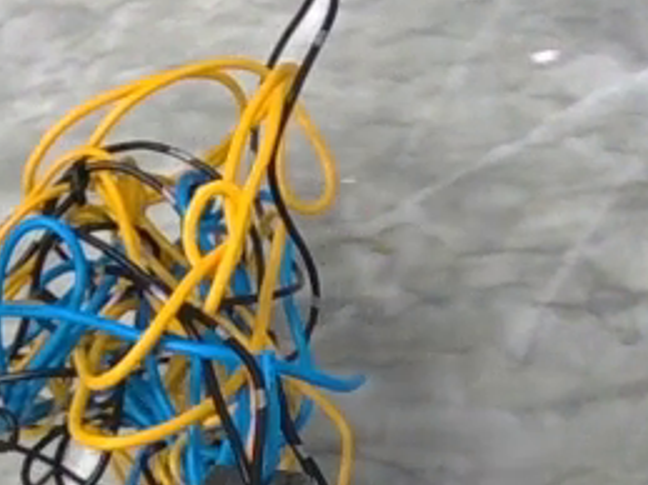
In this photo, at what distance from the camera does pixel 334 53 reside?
0.243 meters

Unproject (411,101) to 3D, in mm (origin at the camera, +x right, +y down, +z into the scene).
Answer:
(19, -30, 238)

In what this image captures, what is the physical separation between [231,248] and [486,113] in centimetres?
9.2

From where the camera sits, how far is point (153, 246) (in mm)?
172

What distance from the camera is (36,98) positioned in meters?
0.256

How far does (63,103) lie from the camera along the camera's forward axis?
0.254 metres

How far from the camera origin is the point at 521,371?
8.82 inches

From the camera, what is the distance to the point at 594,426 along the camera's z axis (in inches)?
8.63

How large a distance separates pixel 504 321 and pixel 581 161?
0.037 metres

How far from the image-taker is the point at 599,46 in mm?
231

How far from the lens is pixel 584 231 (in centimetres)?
22.6

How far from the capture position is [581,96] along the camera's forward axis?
0.230 meters

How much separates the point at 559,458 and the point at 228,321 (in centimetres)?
9.3

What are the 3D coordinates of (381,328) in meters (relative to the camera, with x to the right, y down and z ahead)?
(0.012, 0.019, 0.231)

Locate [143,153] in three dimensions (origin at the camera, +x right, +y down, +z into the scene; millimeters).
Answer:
(-41, -20, 249)

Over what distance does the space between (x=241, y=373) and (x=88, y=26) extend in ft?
0.413
